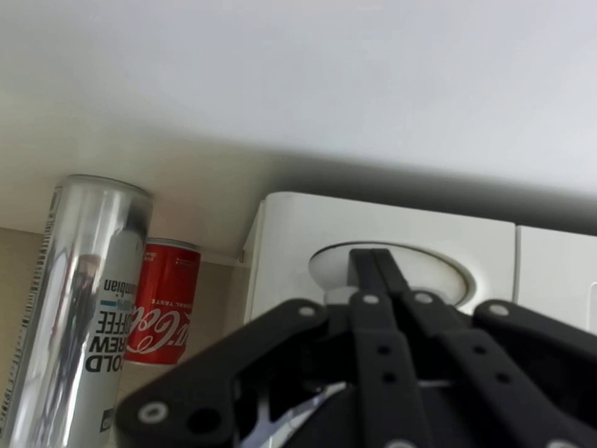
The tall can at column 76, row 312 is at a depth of 0.236 meters.
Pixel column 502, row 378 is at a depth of 0.090 meters.
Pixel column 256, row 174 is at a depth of 0.216 meters.
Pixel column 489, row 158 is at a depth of 0.165 meters.
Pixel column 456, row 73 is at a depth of 0.116 meters.
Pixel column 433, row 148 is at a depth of 0.162 meters.
